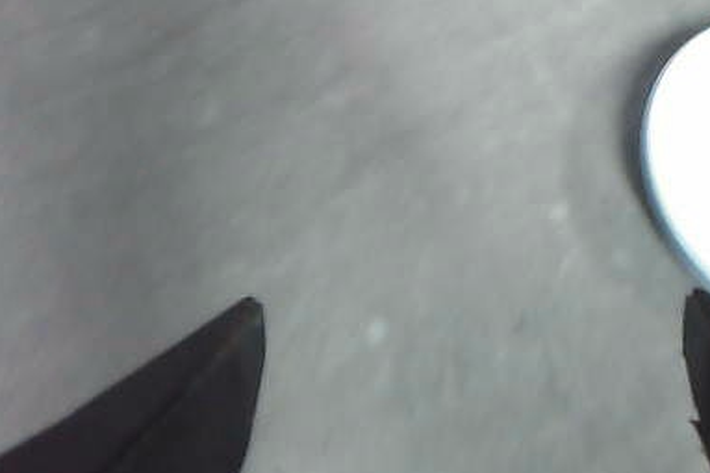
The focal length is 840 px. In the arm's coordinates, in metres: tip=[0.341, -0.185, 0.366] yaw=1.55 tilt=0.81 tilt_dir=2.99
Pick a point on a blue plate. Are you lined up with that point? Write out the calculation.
Blue plate: at (653, 167)
Spot straight below the gripper: (391, 461)
Gap right in the picture ≈ 0.144 m
Gap up in the picture ≈ 0.157 m
Picture right, in the arm's axes = (cos(yaw), sin(yaw)) = (cos(1.55), sin(1.55)) = (0.021, 1.000)
Picture up, in the arm's axes = (-sin(yaw), cos(yaw)) = (-1.000, 0.021)
Move = gap right × picture right + gap up × picture up = 0.144 × (0.021, 1.000) + 0.157 × (-1.000, 0.021) = (-0.154, 0.147) m
New position = tip + move = (0.341, -0.185) + (-0.154, 0.147) = (0.187, -0.038) m
Distance to move = √((-0.154)² + 0.147²) = 0.213 m
Lined up (within 0.02 m)? 0.213 ≥ 0.02, so no
